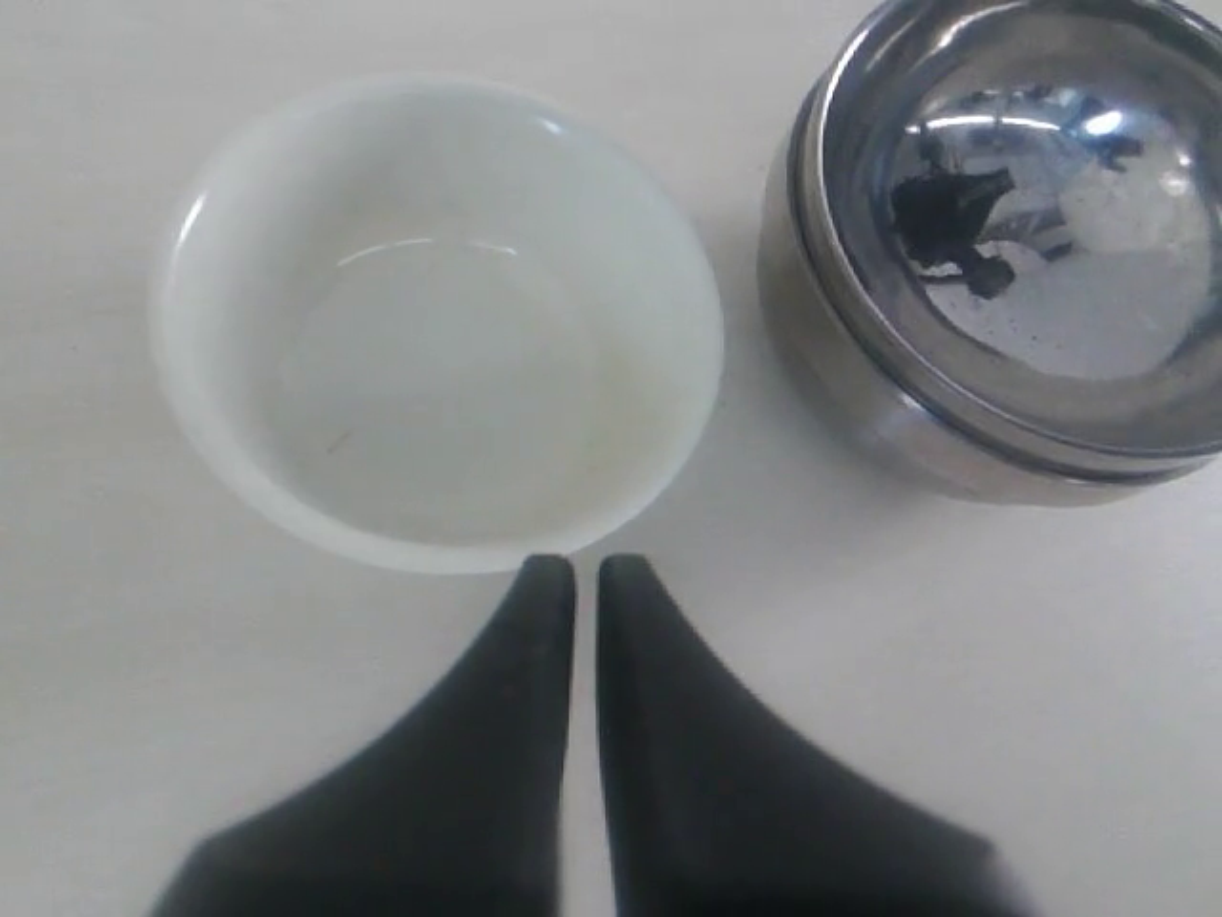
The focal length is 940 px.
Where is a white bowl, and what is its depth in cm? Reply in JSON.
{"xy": [440, 314], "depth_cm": 26.1}
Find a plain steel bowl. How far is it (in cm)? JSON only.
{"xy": [957, 167], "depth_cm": 26.1}
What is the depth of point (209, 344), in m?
0.21
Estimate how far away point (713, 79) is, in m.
0.33
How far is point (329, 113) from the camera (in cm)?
22.5
